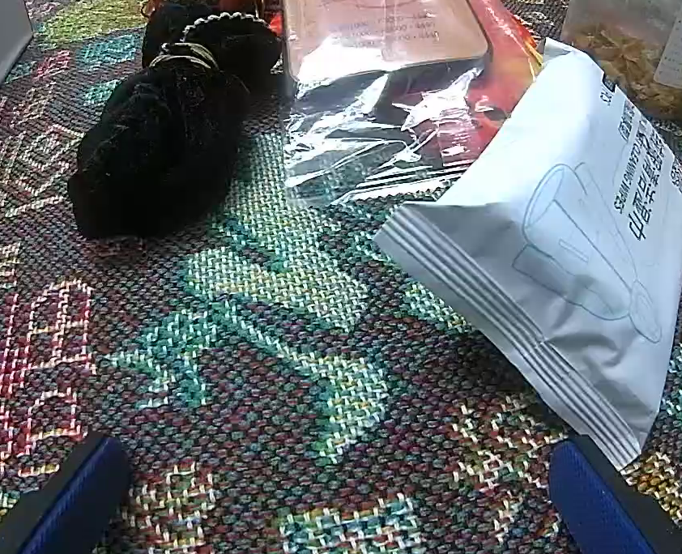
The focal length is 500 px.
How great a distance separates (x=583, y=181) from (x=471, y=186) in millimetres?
28

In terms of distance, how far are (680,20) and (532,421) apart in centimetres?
19.0

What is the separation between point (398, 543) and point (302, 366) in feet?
0.16

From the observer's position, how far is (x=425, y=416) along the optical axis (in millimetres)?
112

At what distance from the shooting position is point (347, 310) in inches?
5.09

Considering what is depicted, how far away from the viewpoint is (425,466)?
0.10 meters

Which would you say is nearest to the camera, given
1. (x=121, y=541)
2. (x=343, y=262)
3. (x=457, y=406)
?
(x=121, y=541)

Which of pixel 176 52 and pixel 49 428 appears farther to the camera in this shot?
pixel 176 52

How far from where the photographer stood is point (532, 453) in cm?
10.5

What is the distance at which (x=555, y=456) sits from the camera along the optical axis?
0.10 meters

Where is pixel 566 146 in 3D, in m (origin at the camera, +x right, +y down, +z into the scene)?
(0.053, -0.031, 0.107)

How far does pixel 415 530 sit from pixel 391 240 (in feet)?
0.20

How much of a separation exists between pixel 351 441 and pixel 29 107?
214 mm

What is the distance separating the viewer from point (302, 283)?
13.4cm

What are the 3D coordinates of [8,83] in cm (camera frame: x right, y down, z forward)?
(-18.5, -11.1, 21.9)

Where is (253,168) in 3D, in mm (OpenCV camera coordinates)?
(-30, -37, 164)

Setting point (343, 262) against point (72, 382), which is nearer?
point (72, 382)

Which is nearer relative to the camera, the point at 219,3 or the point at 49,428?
the point at 49,428

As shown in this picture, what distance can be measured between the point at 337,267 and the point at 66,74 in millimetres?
190

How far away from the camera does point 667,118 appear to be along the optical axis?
0.662 ft

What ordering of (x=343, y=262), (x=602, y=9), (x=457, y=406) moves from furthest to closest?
(x=602, y=9), (x=343, y=262), (x=457, y=406)

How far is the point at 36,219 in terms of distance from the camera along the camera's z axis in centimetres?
15.1

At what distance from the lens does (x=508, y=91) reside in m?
0.15
